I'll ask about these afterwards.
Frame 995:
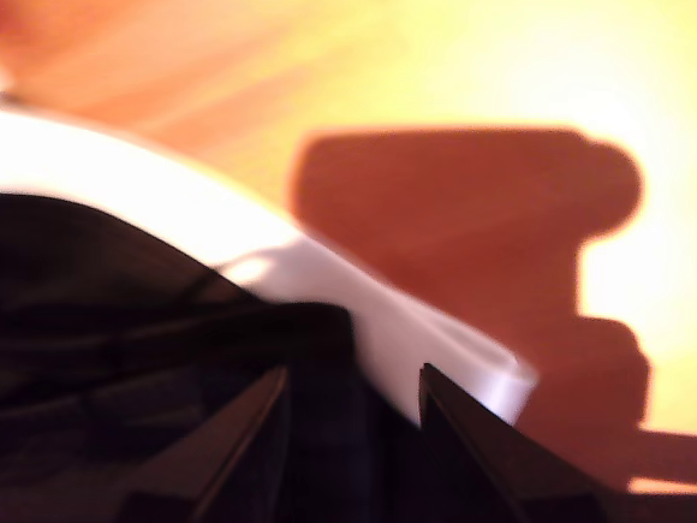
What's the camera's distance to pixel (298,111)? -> 0.170 m
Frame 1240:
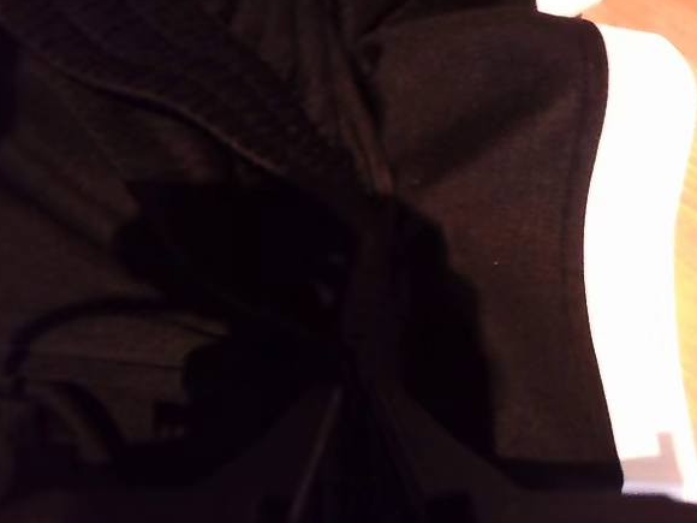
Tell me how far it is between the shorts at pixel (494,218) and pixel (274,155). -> 0.064 m
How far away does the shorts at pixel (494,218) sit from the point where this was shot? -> 0.152 m
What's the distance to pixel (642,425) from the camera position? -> 0.158 m
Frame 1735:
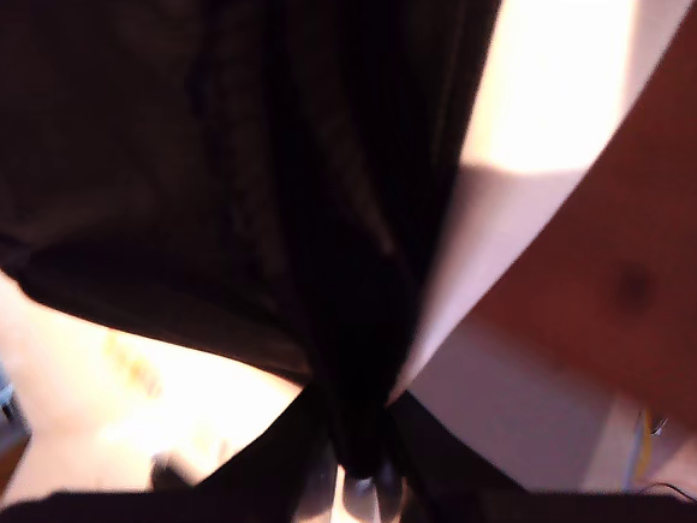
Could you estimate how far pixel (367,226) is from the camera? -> 0.159 m
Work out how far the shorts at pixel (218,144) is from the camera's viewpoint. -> 0.191 m
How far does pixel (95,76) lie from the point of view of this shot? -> 0.199 m
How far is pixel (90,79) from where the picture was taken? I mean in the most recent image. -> 0.200 m
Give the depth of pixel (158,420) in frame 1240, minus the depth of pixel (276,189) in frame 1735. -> -0.027 m
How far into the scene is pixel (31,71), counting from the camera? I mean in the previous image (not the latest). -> 0.170 m
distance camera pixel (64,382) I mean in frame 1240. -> 0.149 m
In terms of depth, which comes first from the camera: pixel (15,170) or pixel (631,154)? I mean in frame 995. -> pixel (631,154)
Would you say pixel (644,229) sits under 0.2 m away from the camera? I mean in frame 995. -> yes
